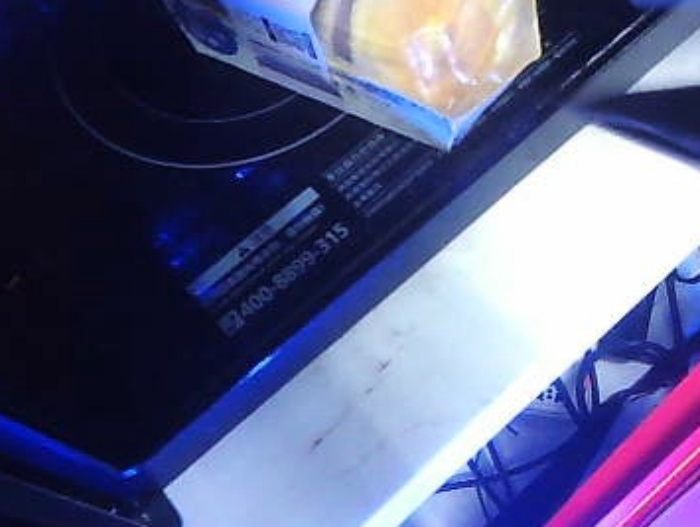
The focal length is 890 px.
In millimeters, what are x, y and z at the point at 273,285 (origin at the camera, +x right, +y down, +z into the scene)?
(-28, 8, 334)

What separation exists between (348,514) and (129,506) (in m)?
0.09

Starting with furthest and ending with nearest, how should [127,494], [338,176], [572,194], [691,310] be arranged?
[691,310] > [572,194] > [338,176] > [127,494]

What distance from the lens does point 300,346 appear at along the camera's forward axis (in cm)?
33.3

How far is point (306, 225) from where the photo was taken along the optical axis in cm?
34.2

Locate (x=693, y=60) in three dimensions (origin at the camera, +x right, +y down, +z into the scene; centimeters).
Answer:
(15.0, -8.9, 38.6)

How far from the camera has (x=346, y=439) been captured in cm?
37.0

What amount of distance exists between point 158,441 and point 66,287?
0.07 m

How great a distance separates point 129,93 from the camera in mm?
384

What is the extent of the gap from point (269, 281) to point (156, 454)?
73mm

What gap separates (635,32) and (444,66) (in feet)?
0.29

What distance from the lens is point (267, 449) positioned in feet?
1.23

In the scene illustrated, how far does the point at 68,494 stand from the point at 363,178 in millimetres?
155

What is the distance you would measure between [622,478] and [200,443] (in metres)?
0.30

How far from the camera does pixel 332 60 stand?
0.33m

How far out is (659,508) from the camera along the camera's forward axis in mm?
535

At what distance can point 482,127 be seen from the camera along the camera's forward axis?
347 mm

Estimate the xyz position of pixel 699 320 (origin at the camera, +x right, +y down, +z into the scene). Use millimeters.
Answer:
(307, 50, 771)

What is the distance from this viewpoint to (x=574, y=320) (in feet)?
1.23

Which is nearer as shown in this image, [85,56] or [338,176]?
[338,176]

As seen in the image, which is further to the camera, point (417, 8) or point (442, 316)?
point (442, 316)

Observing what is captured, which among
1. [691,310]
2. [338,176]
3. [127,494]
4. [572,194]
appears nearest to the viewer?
[127,494]
